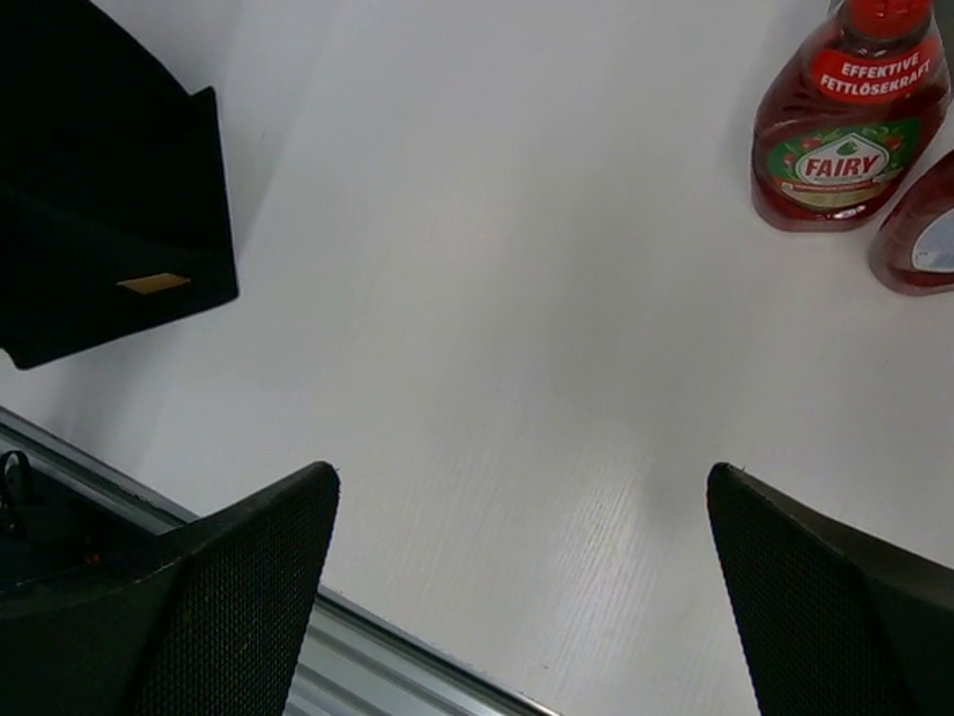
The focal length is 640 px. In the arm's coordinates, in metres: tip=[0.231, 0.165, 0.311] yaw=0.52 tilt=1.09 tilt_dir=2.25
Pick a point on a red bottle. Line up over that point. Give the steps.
Red bottle: pixel (855, 106)
Going straight down, the gripper lands at: (655, 492)
Gap right in the picture ≈ 0.110 m
Gap up in the picture ≈ 0.168 m
Picture right, in the arm's axes = (cos(yaw), sin(yaw)) = (cos(0.52), sin(0.52)) = (0.868, 0.497)
Picture up, in the arm's axes = (-sin(yaw), cos(yaw)) = (-0.497, 0.868)
Move = gap right × picture right + gap up × picture up = 0.110 × (0.868, 0.497) + 0.168 × (-0.497, 0.868) = (0.012, 0.200) m
New position = tip + move = (0.231, 0.165) + (0.012, 0.200) = (0.243, 0.365) m
Length of the move = √(0.012² + 0.200²) = 0.200 m
Already lined up (within 0.02 m)? 0.200 ≥ 0.02, so no
